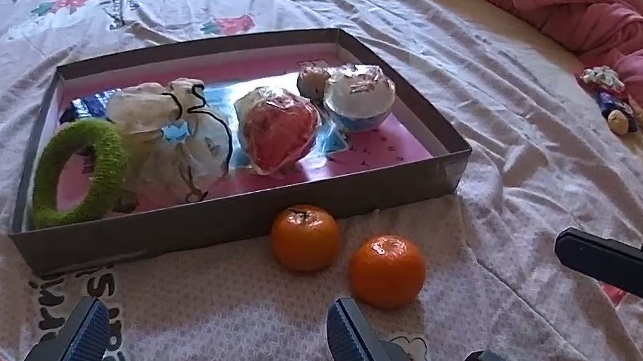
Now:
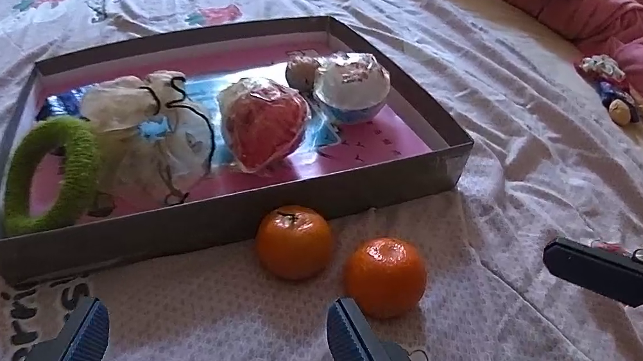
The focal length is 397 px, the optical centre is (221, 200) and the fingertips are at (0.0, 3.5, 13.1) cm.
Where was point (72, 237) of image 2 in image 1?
[95, 231]
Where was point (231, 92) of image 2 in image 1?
[248, 99]
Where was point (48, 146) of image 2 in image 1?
[75, 146]
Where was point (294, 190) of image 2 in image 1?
[305, 191]
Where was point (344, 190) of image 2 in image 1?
[351, 192]
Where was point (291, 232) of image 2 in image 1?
[302, 228]
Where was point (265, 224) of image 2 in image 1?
[278, 221]
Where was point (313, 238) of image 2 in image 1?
[322, 234]
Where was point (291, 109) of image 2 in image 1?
[303, 117]
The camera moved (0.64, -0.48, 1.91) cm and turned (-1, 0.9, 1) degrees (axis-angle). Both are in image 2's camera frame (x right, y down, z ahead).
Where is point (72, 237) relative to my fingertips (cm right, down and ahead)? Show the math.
In image 1: (95, 231)
Lens distortion: too large to triangulate
Depth ≈ 18.8 cm
Right of the camera ≈ -7.5 cm
Down from the camera ≈ 1.9 cm
From the fingertips = (right, down, depth) - fingertips = (-7.5, 1.9, 18.8) - (0.0, 3.5, 13.1) = (-7.5, -1.6, 5.7) cm
Between the fingers? no
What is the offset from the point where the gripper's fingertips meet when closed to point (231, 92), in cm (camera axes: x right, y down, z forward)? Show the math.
In image 1: (248, 99)
Lens distortion: small
With the camera's turn undone = (248, 99) rotated by (1, -0.9, -1) degrees = (240, 91)
Parallax in x = 240 - 231 = 9 px, too small to triangulate
Depth ≈ 23.4 cm
Right of the camera ≈ 0.6 cm
Down from the camera ≈ -6.6 cm
From the fingertips = (right, down, depth) - fingertips = (0.6, -6.6, 23.4) - (0.0, 3.5, 13.1) = (0.6, -10.1, 10.3) cm
Between the fingers? no
